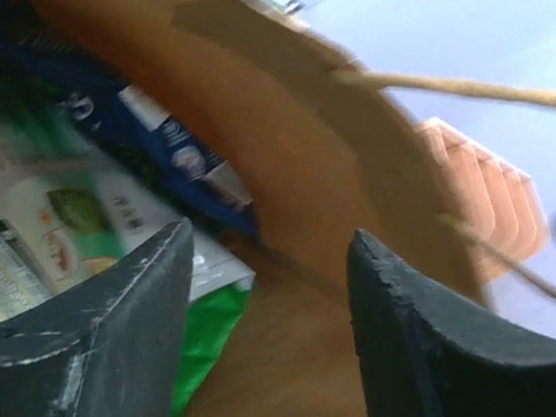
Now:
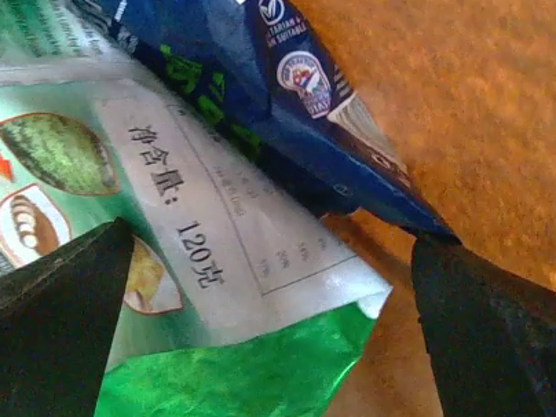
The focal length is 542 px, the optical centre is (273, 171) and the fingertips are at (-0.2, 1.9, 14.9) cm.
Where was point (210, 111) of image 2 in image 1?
[147, 174]
